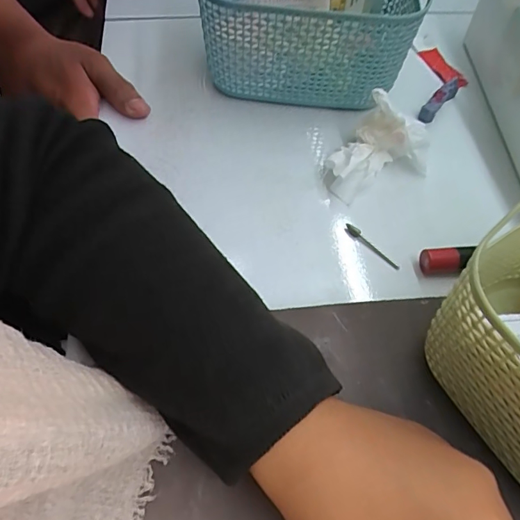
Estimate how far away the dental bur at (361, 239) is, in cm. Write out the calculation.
Edges: (346, 227), (399, 266)
True span ≈ 4.4 cm
Span in pixels = √((399 − 346)² + (266 − 227)²) = 66 px
Focal length ≈ 440 px
Distance from the camera = focal length × true span ÷ span in pixels = 440 × 4.4 ÷ 66 = 29.3 cm
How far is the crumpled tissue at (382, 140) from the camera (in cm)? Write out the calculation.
Edges: (406, 116), (347, 205)
True span ≈ 7.5 cm
Span in pixels = √((406 − 347)² + (205 − 116)²) = 107 px
Distance from the camera = focal length × true span ÷ span in pixels = 440 × 7.5 ÷ 107 = 30.8 cm
